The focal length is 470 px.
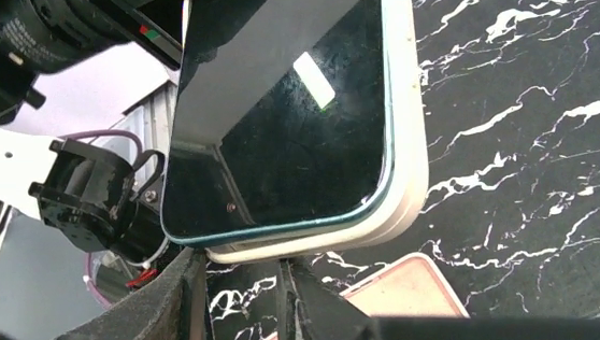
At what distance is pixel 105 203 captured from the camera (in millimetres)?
402

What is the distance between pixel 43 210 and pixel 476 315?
1.161 ft

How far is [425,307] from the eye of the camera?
0.319 metres

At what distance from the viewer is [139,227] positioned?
1.486ft

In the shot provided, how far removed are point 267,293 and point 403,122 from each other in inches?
12.49

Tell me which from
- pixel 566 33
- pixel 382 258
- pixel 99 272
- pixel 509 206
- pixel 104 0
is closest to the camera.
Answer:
pixel 104 0

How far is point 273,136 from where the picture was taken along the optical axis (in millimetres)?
121

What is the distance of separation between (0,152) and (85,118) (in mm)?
338

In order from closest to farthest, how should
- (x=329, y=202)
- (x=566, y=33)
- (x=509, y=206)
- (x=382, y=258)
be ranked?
(x=329, y=202) → (x=509, y=206) → (x=382, y=258) → (x=566, y=33)

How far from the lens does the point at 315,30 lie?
0.412 ft

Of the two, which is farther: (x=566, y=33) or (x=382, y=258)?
(x=566, y=33)

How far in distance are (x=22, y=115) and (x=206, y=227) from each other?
0.682 metres

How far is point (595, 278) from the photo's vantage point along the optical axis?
0.284 m

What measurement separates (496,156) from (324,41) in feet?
0.918

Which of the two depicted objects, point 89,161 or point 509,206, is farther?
point 89,161

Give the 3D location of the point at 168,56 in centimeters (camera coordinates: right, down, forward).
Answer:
(-5.4, -4.6, 19.0)

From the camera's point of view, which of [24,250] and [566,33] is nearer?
[566,33]

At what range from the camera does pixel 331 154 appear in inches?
4.34

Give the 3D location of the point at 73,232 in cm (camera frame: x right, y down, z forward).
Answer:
(-20.6, 5.7, 40.7)

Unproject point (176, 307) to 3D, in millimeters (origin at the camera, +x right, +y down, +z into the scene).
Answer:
(-27, 30, 99)

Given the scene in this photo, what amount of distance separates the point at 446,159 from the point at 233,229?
0.300m

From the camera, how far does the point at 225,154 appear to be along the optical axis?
0.126 meters

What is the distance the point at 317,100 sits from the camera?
0.117 metres
